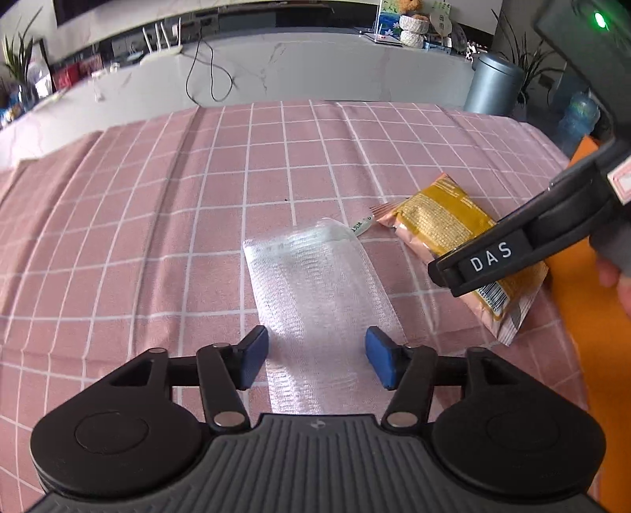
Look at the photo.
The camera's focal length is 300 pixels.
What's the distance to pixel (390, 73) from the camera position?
That's 1121 millimetres.
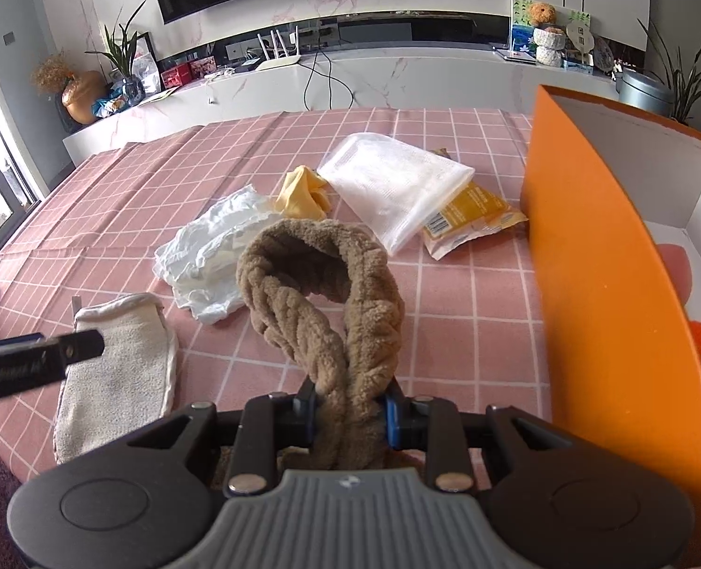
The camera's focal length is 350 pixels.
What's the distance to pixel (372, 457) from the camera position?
That's 92 millimetres.
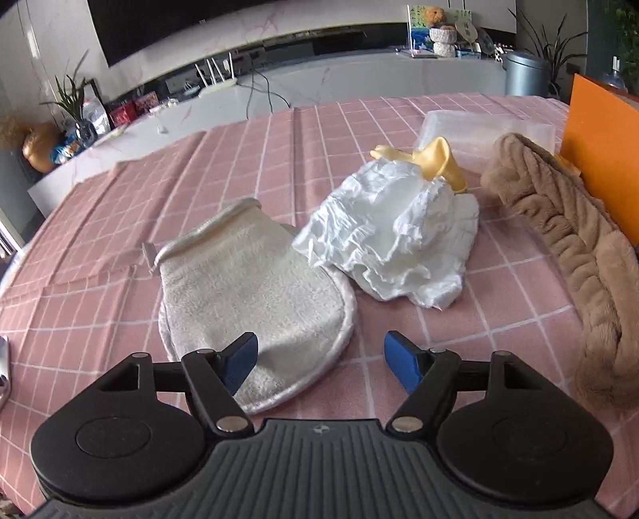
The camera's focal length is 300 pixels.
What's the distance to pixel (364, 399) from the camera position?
That's 144 millimetres.
